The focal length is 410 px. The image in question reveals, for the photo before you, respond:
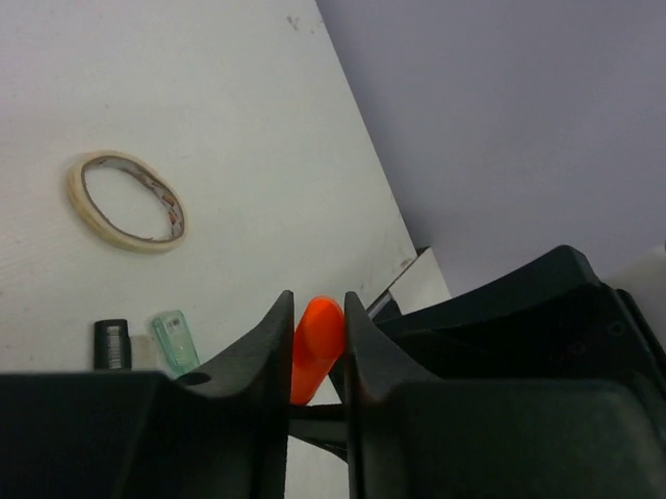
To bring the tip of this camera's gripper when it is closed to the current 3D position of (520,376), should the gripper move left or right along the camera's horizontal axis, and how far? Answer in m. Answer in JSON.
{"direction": "right", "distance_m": 0.084}

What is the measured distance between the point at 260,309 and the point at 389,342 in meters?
0.367

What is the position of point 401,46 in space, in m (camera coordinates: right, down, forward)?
(0.106, -0.357, 0.696)

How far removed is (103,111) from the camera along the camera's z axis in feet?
1.185

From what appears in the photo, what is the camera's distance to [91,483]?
3.2cm

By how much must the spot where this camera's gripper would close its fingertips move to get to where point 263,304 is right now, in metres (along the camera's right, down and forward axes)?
(-0.076, 0.033, 0.305)

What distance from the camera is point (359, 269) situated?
614 mm

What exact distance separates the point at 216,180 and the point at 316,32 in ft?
1.274

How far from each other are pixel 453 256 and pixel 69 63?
657mm

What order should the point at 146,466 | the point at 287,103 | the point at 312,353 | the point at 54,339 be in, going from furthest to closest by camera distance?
the point at 287,103, the point at 54,339, the point at 312,353, the point at 146,466

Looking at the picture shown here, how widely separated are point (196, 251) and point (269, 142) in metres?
0.192

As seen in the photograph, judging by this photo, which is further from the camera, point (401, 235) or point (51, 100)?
point (401, 235)

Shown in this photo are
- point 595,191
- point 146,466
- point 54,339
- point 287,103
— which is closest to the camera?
point 146,466

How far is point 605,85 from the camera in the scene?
1.894 feet

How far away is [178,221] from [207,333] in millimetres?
110

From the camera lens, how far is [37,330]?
11.28 inches

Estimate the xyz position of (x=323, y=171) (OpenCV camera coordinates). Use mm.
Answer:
(-24, -121, 601)

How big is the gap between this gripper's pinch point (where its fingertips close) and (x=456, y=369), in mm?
75

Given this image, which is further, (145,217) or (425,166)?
(425,166)

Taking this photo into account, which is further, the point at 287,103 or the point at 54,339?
the point at 287,103

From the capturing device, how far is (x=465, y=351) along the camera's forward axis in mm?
172

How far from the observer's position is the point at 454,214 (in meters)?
0.758

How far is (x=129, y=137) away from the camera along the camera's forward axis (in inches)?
14.77

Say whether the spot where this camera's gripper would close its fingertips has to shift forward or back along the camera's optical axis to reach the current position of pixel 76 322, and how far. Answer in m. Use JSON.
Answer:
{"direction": "forward", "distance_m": 0.158}

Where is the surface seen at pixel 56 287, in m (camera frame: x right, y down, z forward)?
(-0.212, 0.026, 0.301)

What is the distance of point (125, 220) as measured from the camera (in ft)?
1.162

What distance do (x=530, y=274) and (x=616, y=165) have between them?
0.580 meters
